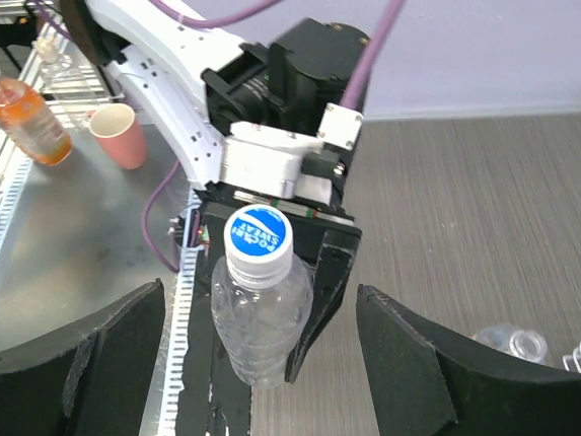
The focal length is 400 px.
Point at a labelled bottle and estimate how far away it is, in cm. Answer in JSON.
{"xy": [261, 294], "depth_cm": 18.4}
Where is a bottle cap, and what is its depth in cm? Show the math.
Pixel: (259, 237)
Edges: (258, 205), (258, 289)
Apparent size = 289 - 205 = 84 px
Actual size ≈ 3.7 cm
Depth = focal length × actual size / apparent size = 400 × 3.7 / 84 = 17.6 cm
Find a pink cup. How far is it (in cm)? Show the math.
Pixel: (115, 126)
Edges: (103, 148), (139, 123)
Apparent size = √((139 - 103)² + (148 - 123)²) = 44 px
Actual size ≈ 7.9 cm
Depth = focal length × actual size / apparent size = 400 × 7.9 / 44 = 71.8 cm
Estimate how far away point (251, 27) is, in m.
0.686
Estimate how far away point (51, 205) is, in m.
0.750
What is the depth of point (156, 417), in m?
0.558
